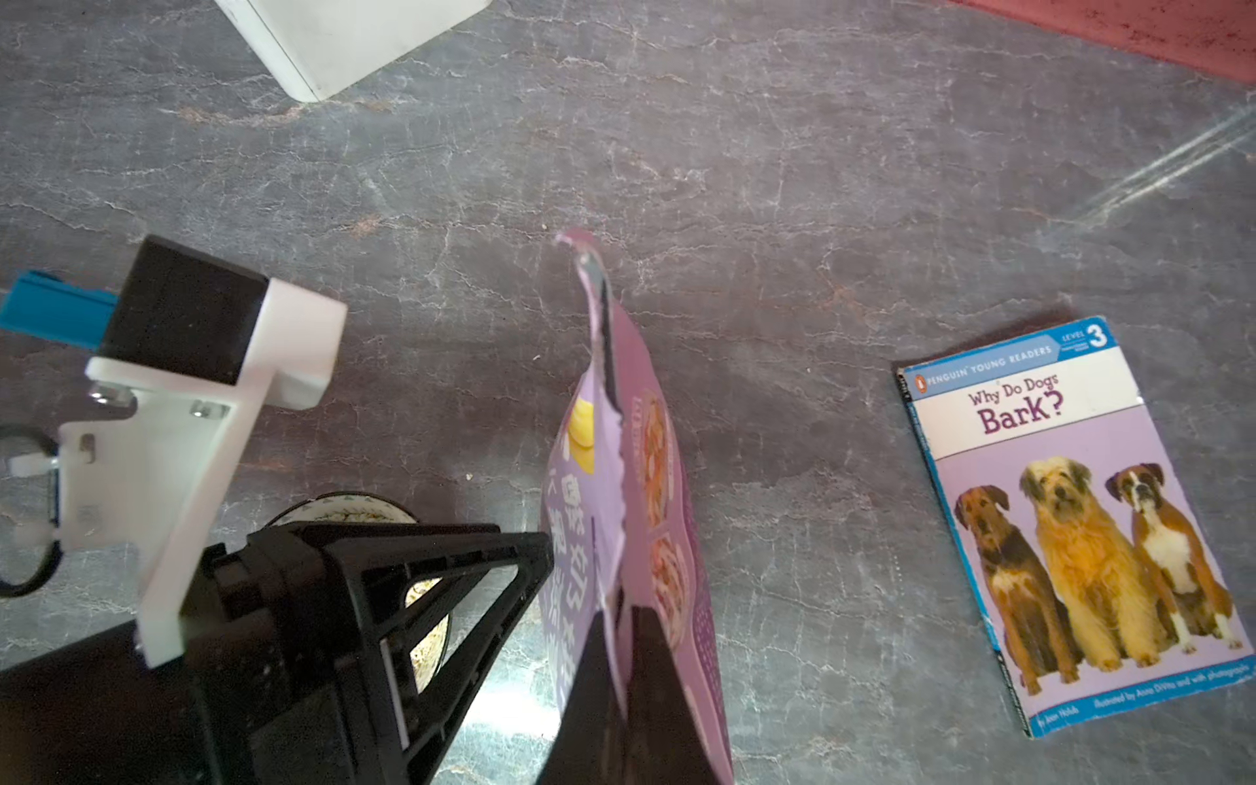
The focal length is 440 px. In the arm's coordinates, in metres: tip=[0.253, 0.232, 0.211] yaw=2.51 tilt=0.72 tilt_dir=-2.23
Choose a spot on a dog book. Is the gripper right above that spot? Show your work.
Dog book: at (1114, 628)
Spot straight below the gripper: (614, 549)
Error right in the image: about 0.323 m
Error up in the image: about -0.044 m
Image right, in the arm's axes = (cos(yaw), sin(yaw)) = (cos(2.51), sin(2.51)) = (-0.807, 0.590)
Image up, in the arm's axes = (-sin(yaw), cos(yaw)) = (-0.590, -0.807)
Move = error right * image right + error up * image up = 0.323 * (-0.807, 0.590) + (-0.044) * (-0.590, -0.807) = (-0.235, 0.226) m
New position = tip + move = (0.253, 0.232) + (-0.235, 0.226) = (0.018, 0.458) m
Length of the move = sqrt((-0.235)^2 + 0.226^2) = 0.326 m
Lined up (within 0.02 m)? 0.326 >= 0.02, so no
